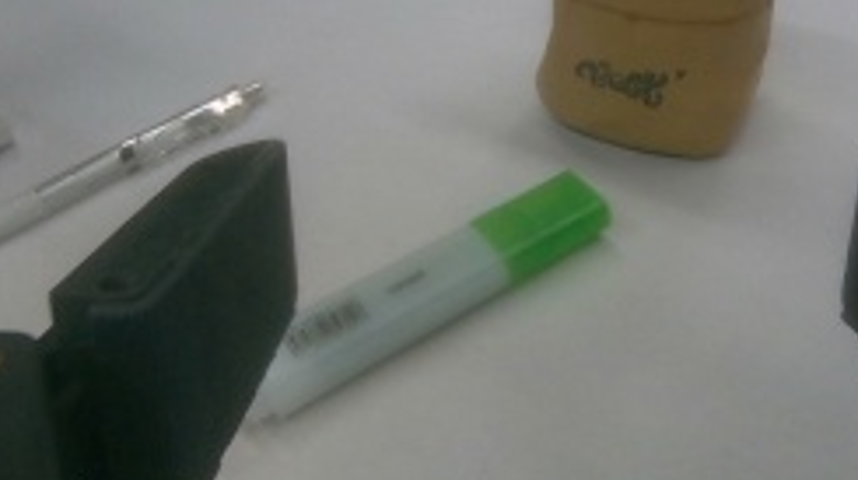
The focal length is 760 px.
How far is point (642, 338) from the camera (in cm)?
21.9
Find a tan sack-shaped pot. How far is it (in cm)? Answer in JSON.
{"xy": [663, 5], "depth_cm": 23.7}
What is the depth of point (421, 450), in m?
0.198
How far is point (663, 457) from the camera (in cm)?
19.1
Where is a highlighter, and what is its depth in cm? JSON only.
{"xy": [379, 317], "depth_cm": 21.1}
